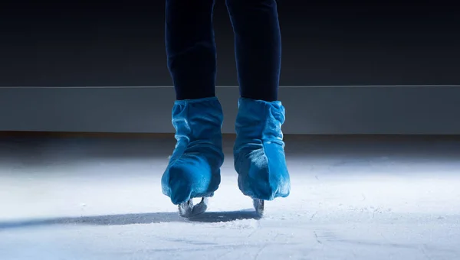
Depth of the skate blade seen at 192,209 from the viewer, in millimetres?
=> 2122
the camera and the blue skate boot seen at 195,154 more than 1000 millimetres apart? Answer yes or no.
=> Yes
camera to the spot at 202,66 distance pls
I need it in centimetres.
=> 214.6
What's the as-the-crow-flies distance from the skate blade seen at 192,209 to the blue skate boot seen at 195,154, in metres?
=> 0.116
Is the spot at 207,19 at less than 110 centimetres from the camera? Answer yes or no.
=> No
